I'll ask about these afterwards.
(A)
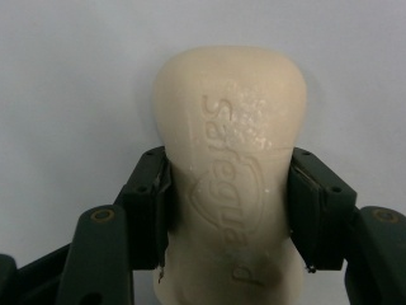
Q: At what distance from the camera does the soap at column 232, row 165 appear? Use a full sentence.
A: The soap at column 232, row 165 is at a depth of 7.0 centimeters.
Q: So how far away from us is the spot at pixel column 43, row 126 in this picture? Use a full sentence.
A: Judging by eye, the spot at pixel column 43, row 126 is 11.1 centimeters from the camera.
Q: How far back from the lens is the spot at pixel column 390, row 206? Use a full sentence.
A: Judging by eye, the spot at pixel column 390, row 206 is 11.3 centimeters from the camera.
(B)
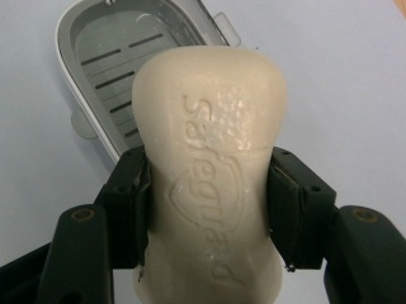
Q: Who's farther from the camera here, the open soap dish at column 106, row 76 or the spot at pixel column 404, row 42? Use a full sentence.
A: Of the two, the open soap dish at column 106, row 76 and the spot at pixel column 404, row 42, the farther is the spot at pixel column 404, row 42.
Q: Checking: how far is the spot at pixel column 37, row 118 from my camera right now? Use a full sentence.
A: In camera coordinates, the spot at pixel column 37, row 118 has a depth of 18.4 centimeters.
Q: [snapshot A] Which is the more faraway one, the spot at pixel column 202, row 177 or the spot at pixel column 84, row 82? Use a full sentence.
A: Between the spot at pixel column 84, row 82 and the spot at pixel column 202, row 177, the one that lies farther from the camera is the spot at pixel column 84, row 82.
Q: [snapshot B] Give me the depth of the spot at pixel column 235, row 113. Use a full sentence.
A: The range from the camera to the spot at pixel column 235, row 113 is 7.0 centimeters.
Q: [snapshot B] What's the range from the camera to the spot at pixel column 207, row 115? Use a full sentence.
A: Along the camera's viewing axis, the spot at pixel column 207, row 115 is 6.9 centimeters out.
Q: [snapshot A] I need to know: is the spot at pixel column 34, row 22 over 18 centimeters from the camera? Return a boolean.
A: False
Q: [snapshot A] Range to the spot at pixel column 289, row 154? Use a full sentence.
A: The z-distance from the camera to the spot at pixel column 289, row 154 is 7.8 centimeters.
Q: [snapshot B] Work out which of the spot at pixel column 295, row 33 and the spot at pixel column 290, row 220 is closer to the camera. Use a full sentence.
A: Looking at the spot at pixel column 295, row 33 and the spot at pixel column 290, row 220, what sits nearer the lens is the spot at pixel column 290, row 220.
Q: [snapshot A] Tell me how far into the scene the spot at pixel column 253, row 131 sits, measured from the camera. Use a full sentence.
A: The distance between the lens and the spot at pixel column 253, row 131 is 7.0 centimeters.
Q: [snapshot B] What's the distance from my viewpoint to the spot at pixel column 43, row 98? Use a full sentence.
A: The camera sees the spot at pixel column 43, row 98 at a depth of 18.6 centimeters.
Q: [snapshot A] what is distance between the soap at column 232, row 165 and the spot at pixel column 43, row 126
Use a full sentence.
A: Taking depth into account, the soap at column 232, row 165 and the spot at pixel column 43, row 126 are 8.4 centimeters apart.
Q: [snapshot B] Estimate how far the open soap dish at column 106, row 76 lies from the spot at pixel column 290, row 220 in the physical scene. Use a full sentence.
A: As the crow flies, the spot at pixel column 290, row 220 to the open soap dish at column 106, row 76 is 13.1 centimeters.
